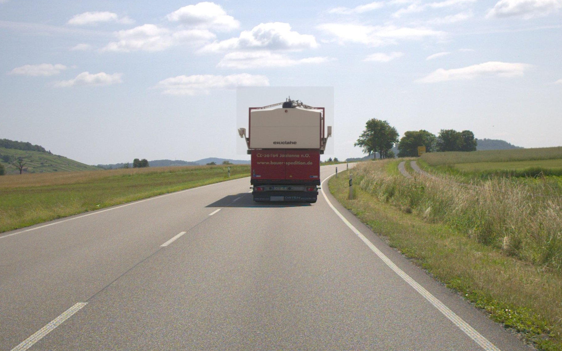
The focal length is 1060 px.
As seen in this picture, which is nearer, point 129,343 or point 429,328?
point 129,343

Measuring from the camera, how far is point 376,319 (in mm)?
10537

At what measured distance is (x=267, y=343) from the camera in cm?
902

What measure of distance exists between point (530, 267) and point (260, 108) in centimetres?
2322

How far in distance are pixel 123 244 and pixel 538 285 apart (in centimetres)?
908

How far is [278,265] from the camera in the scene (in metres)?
15.9

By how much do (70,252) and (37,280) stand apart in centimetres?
427

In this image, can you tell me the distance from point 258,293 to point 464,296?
2436 mm

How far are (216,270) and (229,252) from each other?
9.66ft

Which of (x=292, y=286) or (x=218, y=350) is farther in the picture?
(x=292, y=286)

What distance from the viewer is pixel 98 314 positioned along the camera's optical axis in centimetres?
1057

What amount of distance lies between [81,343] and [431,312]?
379 cm

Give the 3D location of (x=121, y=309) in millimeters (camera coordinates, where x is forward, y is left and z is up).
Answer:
(10954, 1638, -1372)

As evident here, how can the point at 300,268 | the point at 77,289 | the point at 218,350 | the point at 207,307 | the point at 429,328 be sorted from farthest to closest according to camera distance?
the point at 300,268, the point at 77,289, the point at 207,307, the point at 429,328, the point at 218,350

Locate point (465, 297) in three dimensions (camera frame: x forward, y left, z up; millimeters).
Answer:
(12380, -2146, -1406)

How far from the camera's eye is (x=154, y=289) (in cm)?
1281

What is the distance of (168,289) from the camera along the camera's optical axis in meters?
12.8

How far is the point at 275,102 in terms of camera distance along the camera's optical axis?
38.1 metres

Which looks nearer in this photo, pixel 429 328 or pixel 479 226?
pixel 429 328

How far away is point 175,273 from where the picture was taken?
14.5m

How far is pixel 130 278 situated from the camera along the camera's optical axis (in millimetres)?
13917

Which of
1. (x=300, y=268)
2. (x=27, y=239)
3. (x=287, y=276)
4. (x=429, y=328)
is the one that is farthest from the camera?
(x=27, y=239)

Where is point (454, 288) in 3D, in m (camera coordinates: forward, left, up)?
(13.26, -2.16, -1.40)
